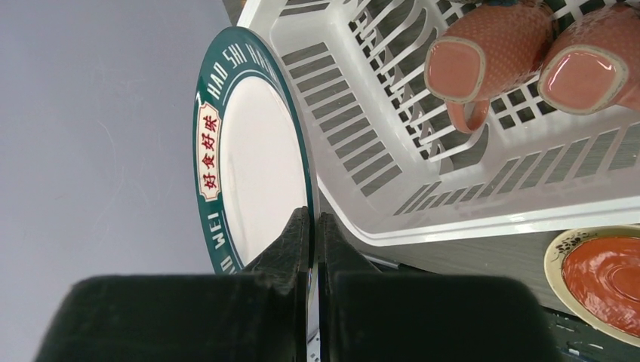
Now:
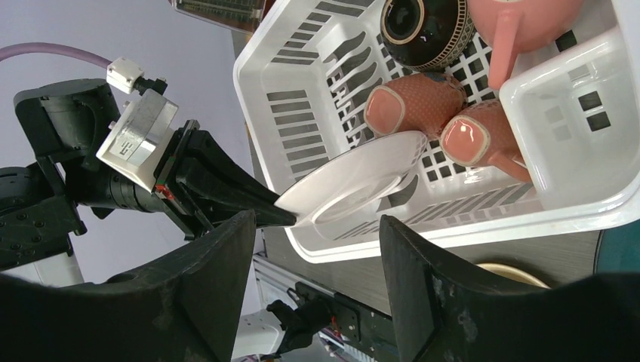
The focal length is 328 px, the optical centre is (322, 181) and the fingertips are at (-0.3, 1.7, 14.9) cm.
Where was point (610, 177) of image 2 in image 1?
out of view
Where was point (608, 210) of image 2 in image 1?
out of view
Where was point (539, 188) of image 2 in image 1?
out of view
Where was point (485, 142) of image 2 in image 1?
[619, 78]
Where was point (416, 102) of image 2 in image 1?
[494, 45]
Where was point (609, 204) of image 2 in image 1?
out of view
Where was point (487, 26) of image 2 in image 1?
out of view
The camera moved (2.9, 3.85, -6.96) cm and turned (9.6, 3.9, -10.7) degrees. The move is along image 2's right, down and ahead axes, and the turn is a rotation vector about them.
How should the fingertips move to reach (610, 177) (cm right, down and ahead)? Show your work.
In image 1: out of view, so can't triangulate
Estimated depth: about 21.0 cm
Right of the camera: about 18.7 cm
Down from the camera: about -0.3 cm
Offset = (right, down, depth) - fingertips = (18.7, -0.3, 21.0) - (-0.3, 1.7, 14.9) = (19.0, -2.0, 6.1) cm
Would closing now pinch that exact spot? no
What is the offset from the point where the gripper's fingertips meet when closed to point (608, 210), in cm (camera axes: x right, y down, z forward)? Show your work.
In image 1: out of view, so can't triangulate
Estimated depth: about 19.1 cm
Right of the camera: about 16.9 cm
Down from the camera: about 1.7 cm
Offset = (right, down, depth) - fingertips = (16.9, 1.7, 19.1) - (-0.3, 1.7, 14.9) = (17.2, 0.0, 4.2) cm
Would closing now pinch that exact spot? no
